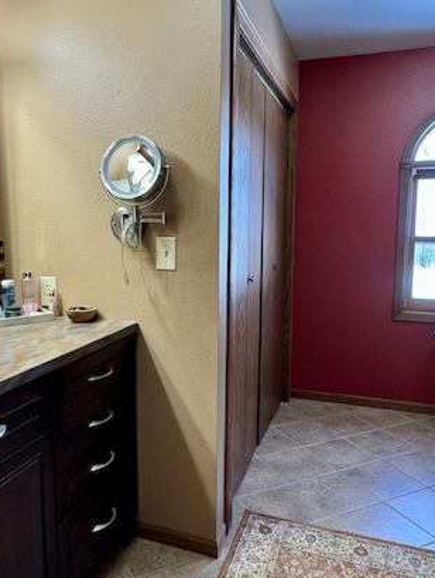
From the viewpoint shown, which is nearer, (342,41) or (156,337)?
(156,337)

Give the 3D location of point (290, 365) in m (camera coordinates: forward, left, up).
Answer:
(3.67, -0.54, -0.59)

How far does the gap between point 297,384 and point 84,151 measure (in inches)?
99.8

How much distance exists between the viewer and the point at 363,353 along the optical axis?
354 cm

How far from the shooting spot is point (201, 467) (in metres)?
1.88

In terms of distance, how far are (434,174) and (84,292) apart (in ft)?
8.43

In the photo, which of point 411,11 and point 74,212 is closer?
point 74,212

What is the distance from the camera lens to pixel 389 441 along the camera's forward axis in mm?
2994

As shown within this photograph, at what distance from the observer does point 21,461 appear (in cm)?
129

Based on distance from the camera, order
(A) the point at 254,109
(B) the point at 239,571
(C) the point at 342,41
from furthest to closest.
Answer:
(C) the point at 342,41
(A) the point at 254,109
(B) the point at 239,571

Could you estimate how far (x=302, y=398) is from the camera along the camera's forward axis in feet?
12.1

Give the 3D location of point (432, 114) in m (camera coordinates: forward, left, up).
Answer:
(3.22, -1.42, 1.16)

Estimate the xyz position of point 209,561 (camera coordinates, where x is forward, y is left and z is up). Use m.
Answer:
(1.88, 0.04, -1.08)

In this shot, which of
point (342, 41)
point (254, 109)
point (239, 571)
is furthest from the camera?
point (342, 41)

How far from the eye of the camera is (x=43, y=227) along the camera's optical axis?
76.7 inches

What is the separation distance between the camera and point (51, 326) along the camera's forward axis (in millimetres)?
1786

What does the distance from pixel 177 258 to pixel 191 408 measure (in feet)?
1.95

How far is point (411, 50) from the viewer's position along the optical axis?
3.21 meters

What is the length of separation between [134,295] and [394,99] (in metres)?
2.47

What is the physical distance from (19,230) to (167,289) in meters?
0.73

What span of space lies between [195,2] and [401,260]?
2361mm

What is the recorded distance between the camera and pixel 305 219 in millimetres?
3540

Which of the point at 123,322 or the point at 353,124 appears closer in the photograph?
the point at 123,322
